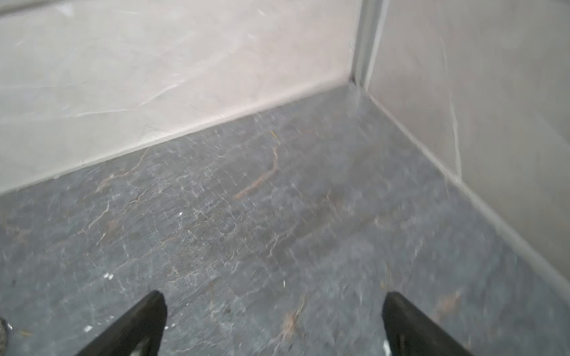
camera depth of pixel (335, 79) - 0.488m
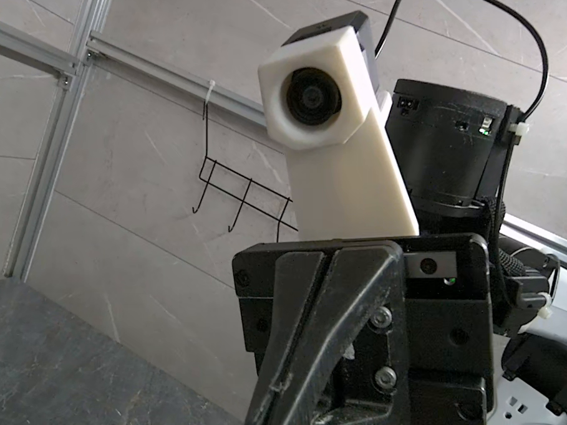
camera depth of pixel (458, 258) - 0.158m
